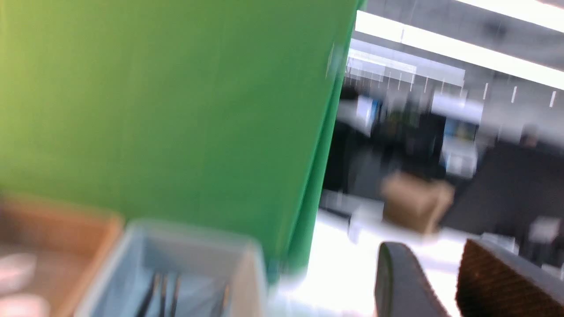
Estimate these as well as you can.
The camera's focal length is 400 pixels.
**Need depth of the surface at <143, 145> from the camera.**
About 649 mm.

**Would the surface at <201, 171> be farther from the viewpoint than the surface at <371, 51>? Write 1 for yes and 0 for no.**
0

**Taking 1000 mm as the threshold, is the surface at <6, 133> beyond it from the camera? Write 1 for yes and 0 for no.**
0

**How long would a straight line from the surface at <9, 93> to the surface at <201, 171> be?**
I'd say 308 mm.

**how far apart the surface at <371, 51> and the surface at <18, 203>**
About 4580 mm.

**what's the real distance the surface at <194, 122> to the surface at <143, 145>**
Approximately 91 mm.

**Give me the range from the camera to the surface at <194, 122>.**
646 mm from the camera.

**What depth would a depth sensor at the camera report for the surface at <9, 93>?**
608 mm from the camera.

